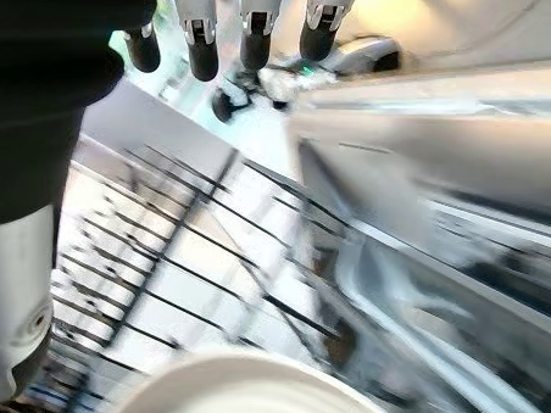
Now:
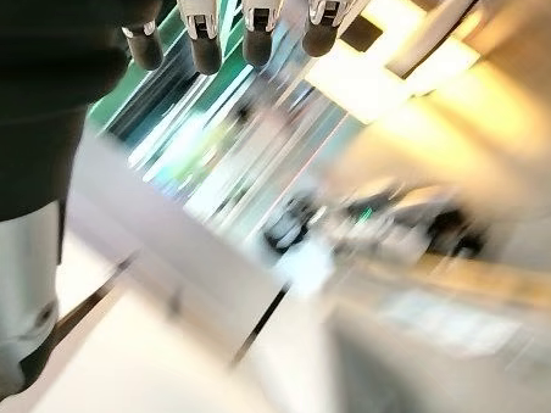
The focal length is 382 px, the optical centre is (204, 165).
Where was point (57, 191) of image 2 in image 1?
on the gripper
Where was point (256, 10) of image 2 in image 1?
on the gripper
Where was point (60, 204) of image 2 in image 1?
on the gripper
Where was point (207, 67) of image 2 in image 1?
on the gripper
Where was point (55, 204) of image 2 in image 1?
on the gripper
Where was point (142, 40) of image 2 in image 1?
on the gripper
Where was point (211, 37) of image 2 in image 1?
on the gripper
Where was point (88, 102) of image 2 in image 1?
on the gripper
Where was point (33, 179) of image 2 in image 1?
on the gripper
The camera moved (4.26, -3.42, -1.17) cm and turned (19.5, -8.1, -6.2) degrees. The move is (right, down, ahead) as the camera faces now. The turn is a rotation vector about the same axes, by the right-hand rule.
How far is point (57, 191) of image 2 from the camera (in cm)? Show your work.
In image 1: it moves with the camera, so can't triangulate
Depth by eye ~ 7.2 cm
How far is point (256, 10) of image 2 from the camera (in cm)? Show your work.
In image 1: it moves with the camera, so can't triangulate
Depth by eye ~ 15.8 cm
